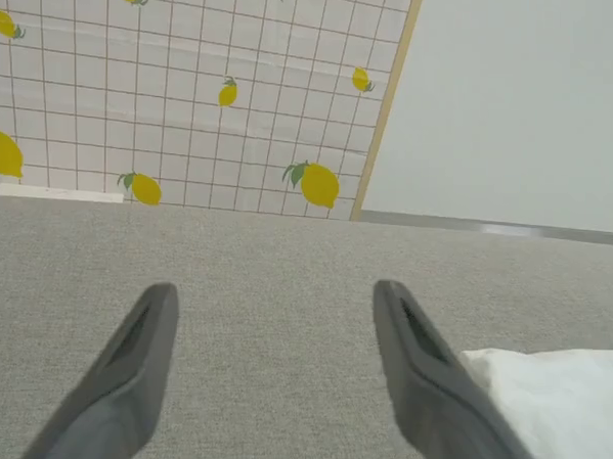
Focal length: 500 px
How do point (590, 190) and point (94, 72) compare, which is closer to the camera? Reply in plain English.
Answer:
Out of point (590, 190) and point (94, 72), closest to the camera is point (94, 72).
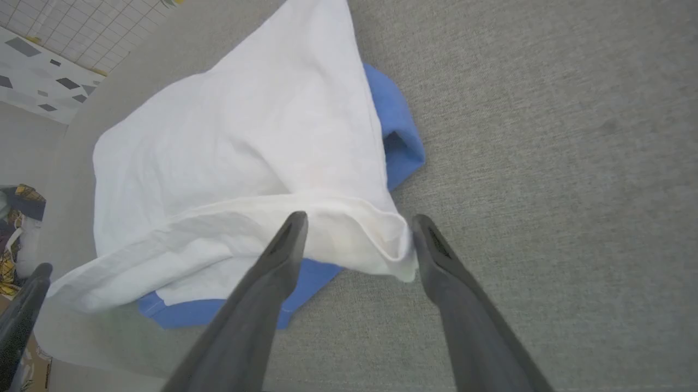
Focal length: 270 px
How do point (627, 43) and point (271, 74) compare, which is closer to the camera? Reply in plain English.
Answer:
Out of point (627, 43) and point (271, 74), closest to the camera is point (627, 43).
